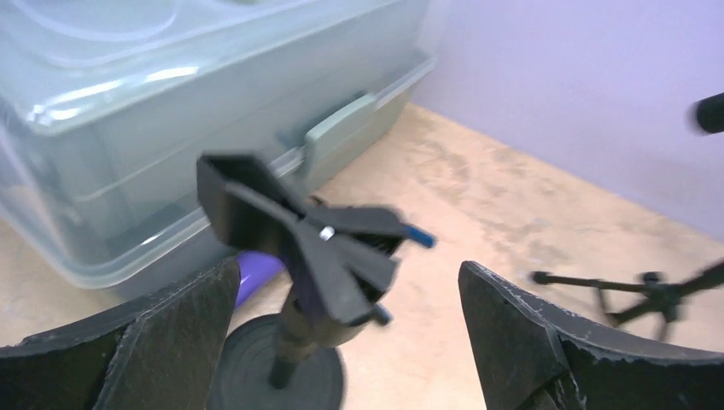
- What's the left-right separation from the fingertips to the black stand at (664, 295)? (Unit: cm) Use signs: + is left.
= -29.5
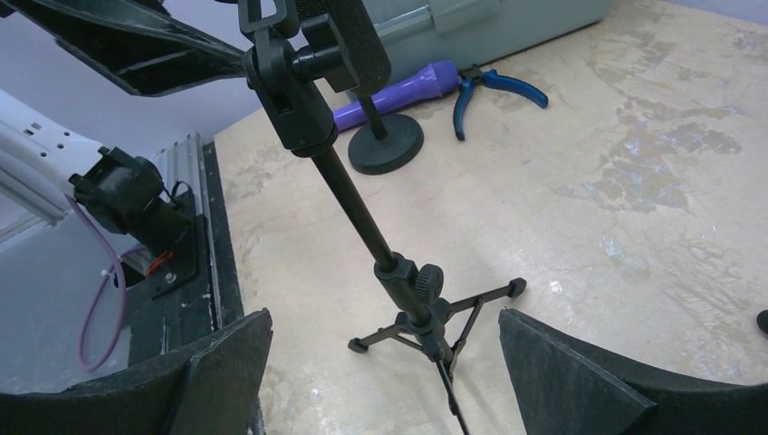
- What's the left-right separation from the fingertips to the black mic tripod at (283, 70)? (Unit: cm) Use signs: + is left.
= +3.2
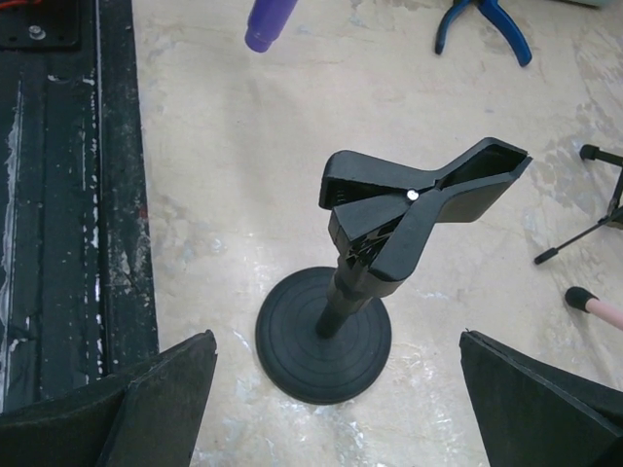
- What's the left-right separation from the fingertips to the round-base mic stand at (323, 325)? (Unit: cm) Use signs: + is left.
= +1.2
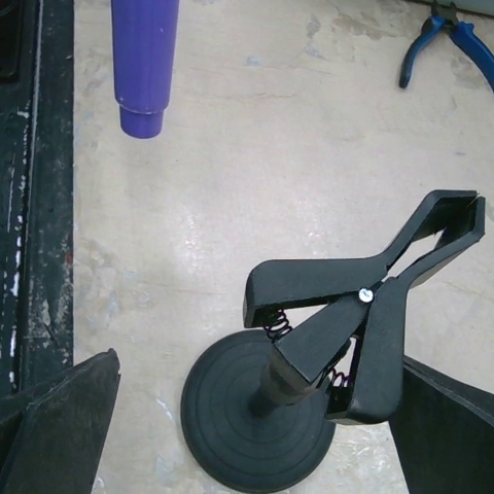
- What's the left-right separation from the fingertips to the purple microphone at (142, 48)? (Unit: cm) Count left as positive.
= +5.2
